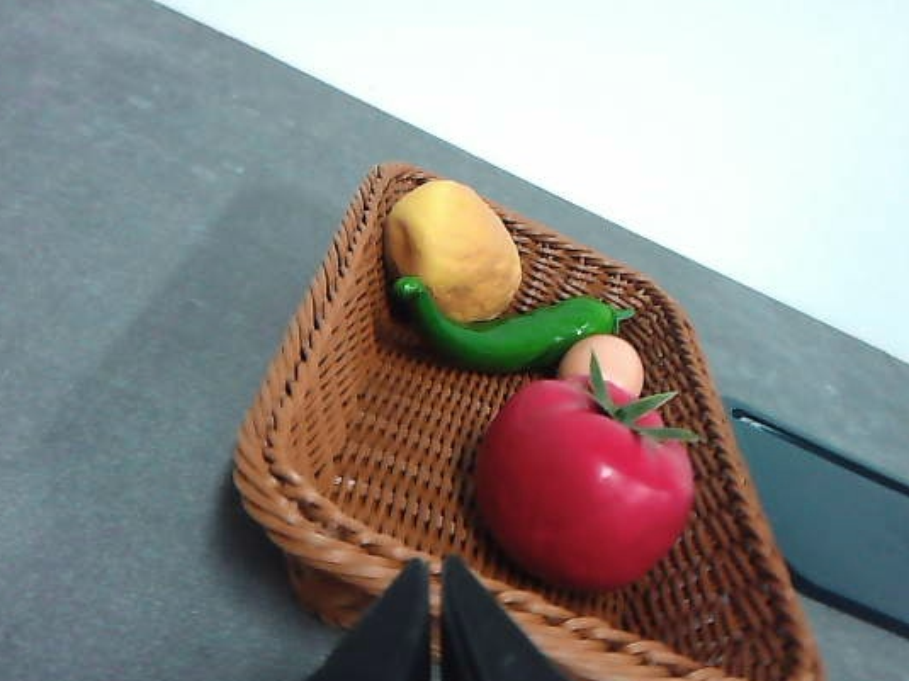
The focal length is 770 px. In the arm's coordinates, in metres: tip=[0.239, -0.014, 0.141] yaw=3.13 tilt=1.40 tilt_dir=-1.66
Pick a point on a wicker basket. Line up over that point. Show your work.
Wicker basket: at (361, 432)
Spot straight below the gripper: below the image
Offset right in the image ≈ 0.008 m
Offset up in the image ≈ 0.175 m
Image right, in the arm's axes = (cos(yaw), sin(yaw)) = (cos(3.13), sin(3.13)) = (-1.000, 0.012)
Image up, in the arm's axes = (-sin(yaw), cos(yaw)) = (-0.012, -1.000)
Move = offset right * image right + offset up * image up = 0.008 * (-1.000, 0.012) + 0.175 * (-0.012, -1.000) = (-0.010, -0.175) m
Target = tip + move = (0.239, -0.014) + (-0.010, -0.175) = (0.229, -0.189) m
Distance to move = sqrt((-0.010)^2 + (-0.175)^2) = 0.175 m
Lined up already (within 0.02 m)? 0.175 >= 0.02, so no
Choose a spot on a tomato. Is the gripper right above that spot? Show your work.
Tomato: at (587, 496)
Spot straight below the gripper: below the image
Offset right in the image ≈ 0.074 m
Offset up in the image ≈ 0.108 m
Image right, in the arm's axes = (cos(yaw), sin(yaw)) = (cos(3.13), sin(3.13)) = (-1.000, 0.012)
Image up, in the arm's axes = (-sin(yaw), cos(yaw)) = (-0.012, -1.000)
Move = offset right * image right + offset up * image up = 0.074 * (-1.000, 0.012) + 0.108 * (-0.012, -1.000) = (-0.075, -0.107) m
Target = tip + move = (0.239, -0.014) + (-0.075, -0.107) = (0.164, -0.121) m
Distance to move = sqrt((-0.075)^2 + (-0.107)^2) = 0.131 m
Lined up (within 0.02 m)? 0.131 >= 0.02, so no
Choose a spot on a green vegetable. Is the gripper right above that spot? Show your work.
Green vegetable: at (527, 342)
Spot straight below the gripper: below the image
Offset right in the image ≈ 0.080 m
Offset up in the image ≈ 0.261 m
Image right, in the arm's axes = (cos(yaw), sin(yaw)) = (cos(3.13), sin(3.13)) = (-1.000, 0.012)
Image up, in the arm's axes = (-sin(yaw), cos(yaw)) = (-0.012, -1.000)
Move = offset right * image right + offset up * image up = 0.080 * (-1.000, 0.012) + 0.261 * (-0.012, -1.000) = (-0.083, -0.260) m
Target = tip + move = (0.239, -0.014) + (-0.083, -0.260) = (0.156, -0.274) m
Distance to move = sqrt((-0.083)^2 + (-0.260)^2) = 0.273 m
Lined up (within 0.02 m)? 0.273 >= 0.02, so no
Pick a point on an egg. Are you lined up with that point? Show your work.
Egg: at (621, 364)
Spot straight below the gripper: below the image
Offset right in the image ≈ 0.125 m
Offset up in the image ≈ 0.250 m
Image right, in the arm's axes = (cos(yaw), sin(yaw)) = (cos(3.13), sin(3.13)) = (-1.000, 0.012)
Image up, in the arm's axes = (-sin(yaw), cos(yaw)) = (-0.012, -1.000)
Move = offset right * image right + offset up * image up = 0.125 * (-1.000, 0.012) + 0.250 * (-0.012, -1.000) = (-0.128, -0.248) m
Target = tip + move = (0.239, -0.014) + (-0.128, -0.248) = (0.111, -0.262) m
Distance to move = sqrt((-0.128)^2 + (-0.248)^2) = 0.279 m
Lined up (within 0.02 m)? 0.279 >= 0.02, so no
